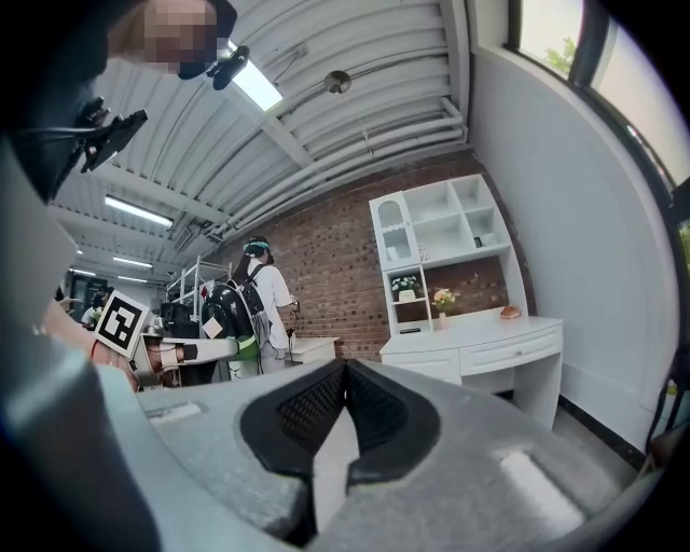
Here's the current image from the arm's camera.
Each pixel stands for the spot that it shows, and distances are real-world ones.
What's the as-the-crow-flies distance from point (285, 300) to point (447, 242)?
about 1.39m

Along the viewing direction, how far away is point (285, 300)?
about 1.03m

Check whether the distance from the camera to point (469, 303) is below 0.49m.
no

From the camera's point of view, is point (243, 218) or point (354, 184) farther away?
point (243, 218)

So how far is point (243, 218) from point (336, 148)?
about 1.77m

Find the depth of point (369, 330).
about 1.51m

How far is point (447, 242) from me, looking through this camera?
about 1.26m

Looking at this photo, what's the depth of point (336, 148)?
about 1.73m

